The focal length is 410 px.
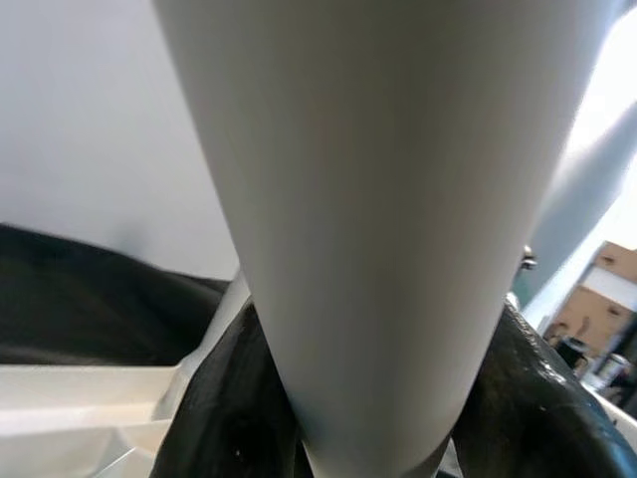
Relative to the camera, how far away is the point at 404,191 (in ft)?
0.15

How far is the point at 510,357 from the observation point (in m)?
0.06

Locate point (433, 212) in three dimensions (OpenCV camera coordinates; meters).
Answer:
(0.012, -0.004, 0.046)

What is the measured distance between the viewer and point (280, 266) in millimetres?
55

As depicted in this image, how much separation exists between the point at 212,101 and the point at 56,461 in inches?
11.79

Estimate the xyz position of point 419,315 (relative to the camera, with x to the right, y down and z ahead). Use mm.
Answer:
(13, 9, 56)

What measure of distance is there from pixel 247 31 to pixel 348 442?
0.186ft

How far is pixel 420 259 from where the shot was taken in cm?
5.0

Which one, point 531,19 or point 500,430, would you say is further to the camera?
point 500,430

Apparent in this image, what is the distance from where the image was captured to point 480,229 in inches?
1.96

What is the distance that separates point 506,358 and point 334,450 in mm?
30

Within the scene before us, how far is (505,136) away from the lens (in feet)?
0.14

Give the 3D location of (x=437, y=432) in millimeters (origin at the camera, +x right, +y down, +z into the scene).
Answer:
(17, 28, 63)

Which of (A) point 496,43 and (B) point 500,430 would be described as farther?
(B) point 500,430

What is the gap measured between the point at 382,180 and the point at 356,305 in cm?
1.9

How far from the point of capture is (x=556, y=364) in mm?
62

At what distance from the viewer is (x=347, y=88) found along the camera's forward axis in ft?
0.13

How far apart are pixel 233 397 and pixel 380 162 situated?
0.04m

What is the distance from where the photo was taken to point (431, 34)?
0.04 meters

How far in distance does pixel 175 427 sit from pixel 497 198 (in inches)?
2.14
